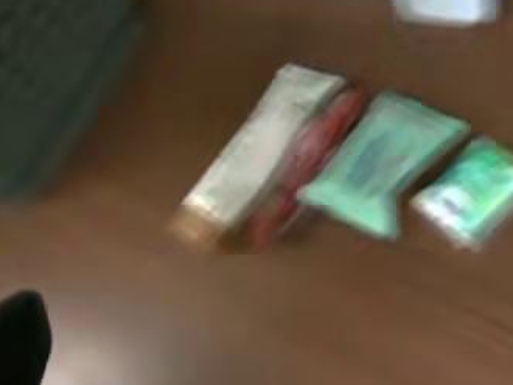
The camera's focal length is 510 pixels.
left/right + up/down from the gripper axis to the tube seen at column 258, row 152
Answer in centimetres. Shift 3.6 cm to the left and 15.4 cm down.
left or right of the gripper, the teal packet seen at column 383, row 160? Right!
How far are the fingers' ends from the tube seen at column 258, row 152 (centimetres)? It's 40.9 cm.
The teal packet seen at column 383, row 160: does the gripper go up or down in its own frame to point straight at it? It's down in the gripper's frame.
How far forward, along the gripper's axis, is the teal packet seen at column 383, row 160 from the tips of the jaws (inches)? I'd say 12.3 in.
